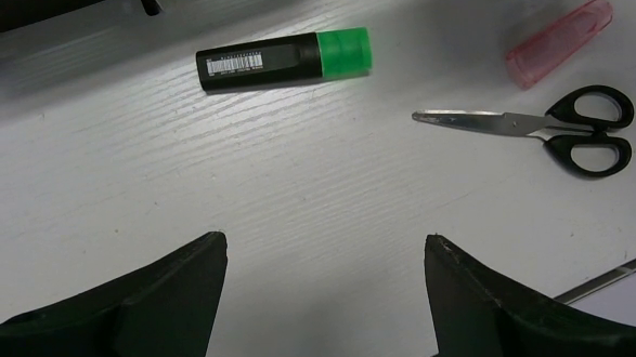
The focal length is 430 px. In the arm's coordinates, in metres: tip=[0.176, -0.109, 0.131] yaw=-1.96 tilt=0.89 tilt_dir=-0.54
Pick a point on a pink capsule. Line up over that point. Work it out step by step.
Pink capsule: pixel (553, 45)
Where the gripper would land: (296, 221)
Offset right in the image ~ 0.168 m
Offset up in the image ~ 0.114 m
Image right, in the arm's axes = (cos(yaw), sin(yaw)) = (cos(-1.96), sin(-1.96)) = (-0.379, -0.925)
Image up, in the arm's axes = (-sin(yaw), cos(yaw)) = (0.925, -0.379)
Move = offset right * image right + offset up * image up = 0.168 * (-0.379, -0.925) + 0.114 * (0.925, -0.379) = (0.042, -0.199) m
Goal = tip + move = (0.176, -0.109) + (0.042, -0.199) = (0.218, -0.308) m
Distance to move = sqrt(0.042**2 + (-0.199)**2) = 0.203 m
Already lined up (within 0.02 m)? 0.203 >= 0.02, so no
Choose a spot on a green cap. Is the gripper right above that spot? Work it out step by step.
Green cap: pixel (345, 50)
Where the gripper would land: (296, 221)
Offset right in the image ~ 0.028 m
Offset up in the image ~ 0.103 m
Image right, in the arm's axes = (cos(yaw), sin(yaw)) = (cos(-1.96), sin(-1.96)) = (-0.379, -0.925)
Image up, in the arm's axes = (-sin(yaw), cos(yaw)) = (0.925, -0.379)
Move = offset right * image right + offset up * image up = 0.028 * (-0.379, -0.925) + 0.103 * (0.925, -0.379) = (0.085, -0.065) m
Goal = tip + move = (0.176, -0.109) + (0.085, -0.065) = (0.261, -0.174) m
Distance to move = sqrt(0.085**2 + (-0.065)**2) = 0.107 m
Lined up (within 0.02 m)? 0.107 >= 0.02, so no
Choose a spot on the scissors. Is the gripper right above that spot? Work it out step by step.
Scissors: pixel (561, 118)
Where the gripper would land: (296, 221)
Offset right in the image ~ 0.180 m
Offset up in the image ~ 0.069 m
Image right, in the arm's axes = (cos(yaw), sin(yaw)) = (cos(-1.96), sin(-1.96)) = (-0.379, -0.925)
Image up, in the arm's axes = (-sin(yaw), cos(yaw)) = (0.925, -0.379)
Move = offset right * image right + offset up * image up = 0.180 * (-0.379, -0.925) + 0.069 * (0.925, -0.379) = (-0.004, -0.193) m
Goal = tip + move = (0.176, -0.109) + (-0.004, -0.193) = (0.172, -0.302) m
Distance to move = sqrt((-0.004)**2 + (-0.193)**2) = 0.193 m
Lined up (within 0.02 m)? 0.193 >= 0.02, so no
